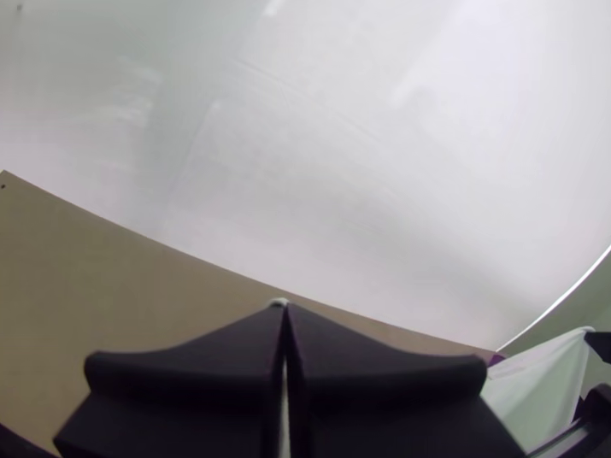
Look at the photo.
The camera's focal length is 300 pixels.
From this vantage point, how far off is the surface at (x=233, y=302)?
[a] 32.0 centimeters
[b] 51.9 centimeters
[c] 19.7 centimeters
[a]

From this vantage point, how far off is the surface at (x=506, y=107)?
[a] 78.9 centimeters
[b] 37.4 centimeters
[b]

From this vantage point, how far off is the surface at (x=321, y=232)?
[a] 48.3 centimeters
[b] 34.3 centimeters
[a]

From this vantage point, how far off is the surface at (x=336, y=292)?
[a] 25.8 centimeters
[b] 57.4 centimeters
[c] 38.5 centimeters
[b]

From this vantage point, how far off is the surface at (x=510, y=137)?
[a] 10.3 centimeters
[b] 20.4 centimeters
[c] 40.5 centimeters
[c]

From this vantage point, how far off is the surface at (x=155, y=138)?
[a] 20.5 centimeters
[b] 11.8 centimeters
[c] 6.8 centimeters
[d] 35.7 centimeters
[d]

